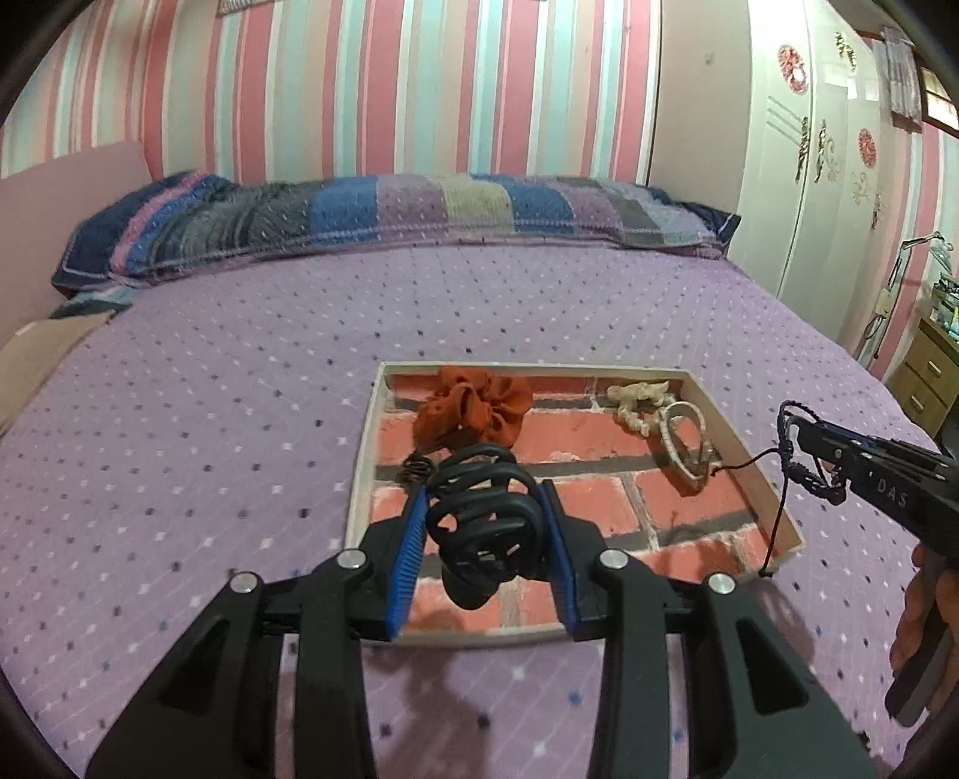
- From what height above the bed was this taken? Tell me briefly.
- It's 224 millimetres up.
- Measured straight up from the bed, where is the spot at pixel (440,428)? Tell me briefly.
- Its height is 29 millimetres.
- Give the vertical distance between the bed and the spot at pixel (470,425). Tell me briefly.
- It's 35 millimetres up.
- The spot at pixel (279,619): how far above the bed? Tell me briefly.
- It's 149 millimetres up.
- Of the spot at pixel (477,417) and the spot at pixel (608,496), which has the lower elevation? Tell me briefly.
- It's the spot at pixel (608,496).
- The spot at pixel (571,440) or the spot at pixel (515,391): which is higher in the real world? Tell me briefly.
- The spot at pixel (515,391) is higher.
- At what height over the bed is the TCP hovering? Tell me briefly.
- I'd estimate 117 millimetres.
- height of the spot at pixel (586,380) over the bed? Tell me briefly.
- Its height is 18 millimetres.
